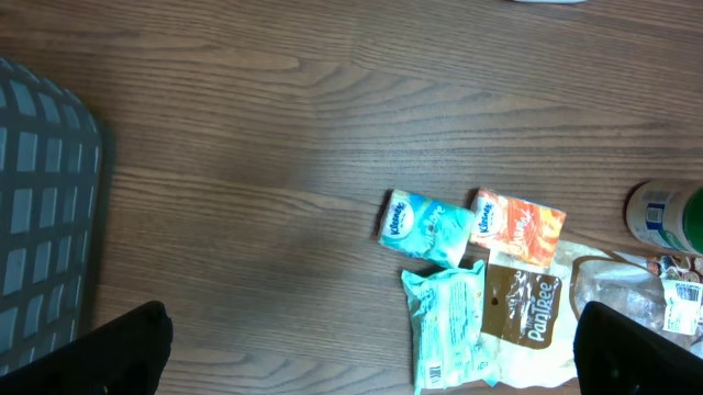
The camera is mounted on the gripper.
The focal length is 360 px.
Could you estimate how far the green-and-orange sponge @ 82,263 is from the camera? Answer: Not in this picture.
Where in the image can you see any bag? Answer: 527,307
